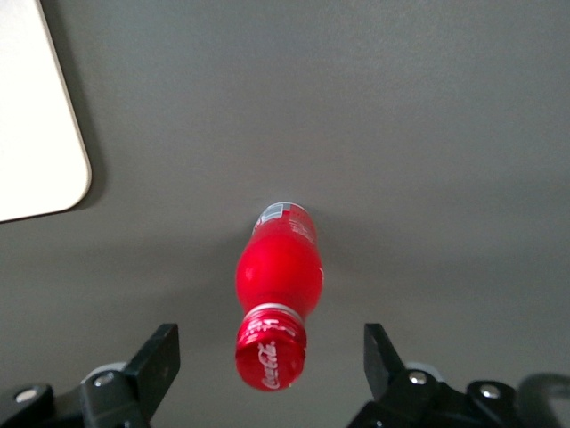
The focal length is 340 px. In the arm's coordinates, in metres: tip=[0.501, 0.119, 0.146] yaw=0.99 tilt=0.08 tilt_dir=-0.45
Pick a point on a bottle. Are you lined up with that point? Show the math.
Bottle: pixel (280, 267)
Where the gripper would land: (267, 332)
Offset right in the image ≈ 0.006 m
Offset up in the image ≈ 0.023 m
Image right, in the arm's axes = (cos(yaw), sin(yaw)) = (cos(0.99), sin(0.99)) = (0.549, 0.836)
Image up, in the arm's axes = (-sin(yaw), cos(yaw)) = (-0.836, 0.549)
Move = offset right × image right + offset up × image up = 0.006 × (0.549, 0.836) + 0.023 × (-0.836, 0.549) = (-0.016, 0.018) m
Target = tip + move = (0.501, 0.119) + (-0.016, 0.018) = (0.485, 0.137) m
Length of the move = √((-0.016)² + 0.018²) = 0.024 m
Lined up (within 0.02 m)? 0.024 ≥ 0.02, so no
